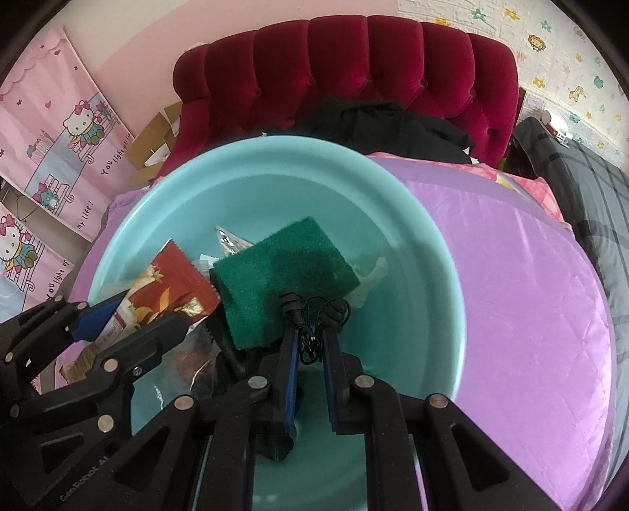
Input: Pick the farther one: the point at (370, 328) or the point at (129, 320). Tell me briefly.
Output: The point at (370, 328).
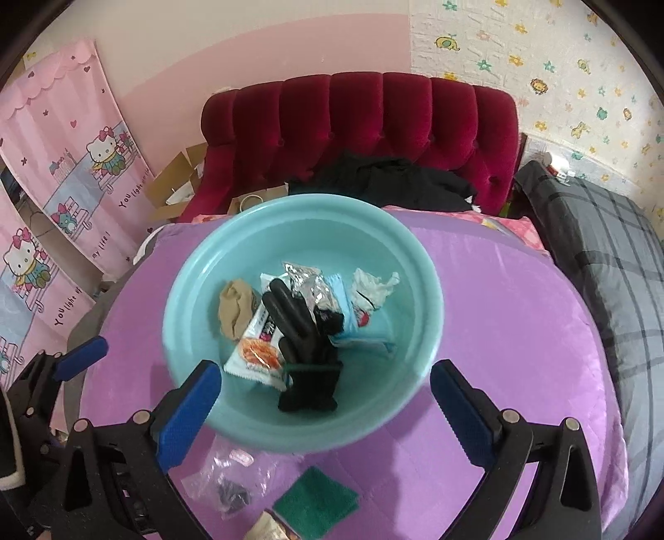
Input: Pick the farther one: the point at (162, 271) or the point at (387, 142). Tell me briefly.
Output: The point at (387, 142).
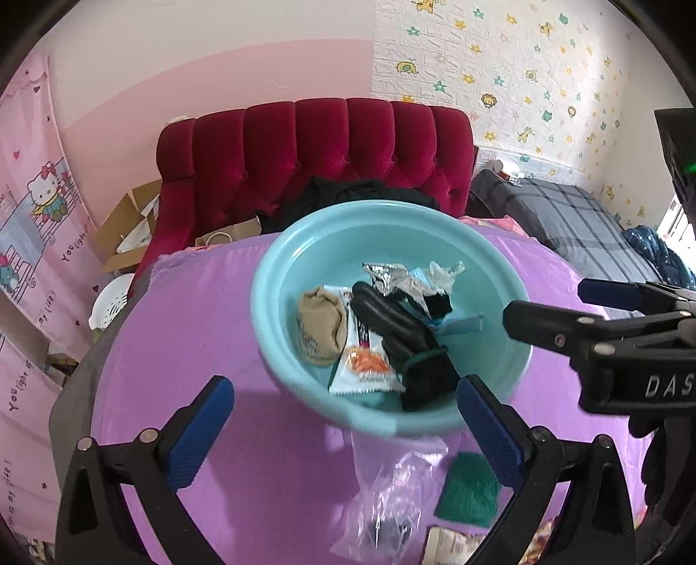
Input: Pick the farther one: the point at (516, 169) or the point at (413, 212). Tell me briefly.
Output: The point at (516, 169).
